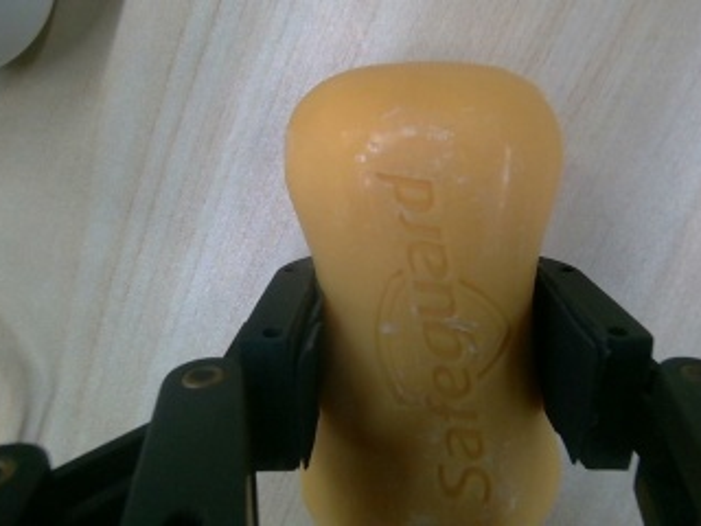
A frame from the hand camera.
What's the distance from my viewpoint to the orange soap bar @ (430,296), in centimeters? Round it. Roughly 7 cm from the viewpoint.
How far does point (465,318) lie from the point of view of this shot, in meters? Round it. Point (465,318) sits about 0.07 m away.
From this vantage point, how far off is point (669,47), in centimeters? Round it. It's 10 cm away.
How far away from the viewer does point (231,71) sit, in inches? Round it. Its depth is about 4 in.
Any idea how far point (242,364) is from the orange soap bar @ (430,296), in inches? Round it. Estimated: 1 in.
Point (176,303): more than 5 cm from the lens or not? yep
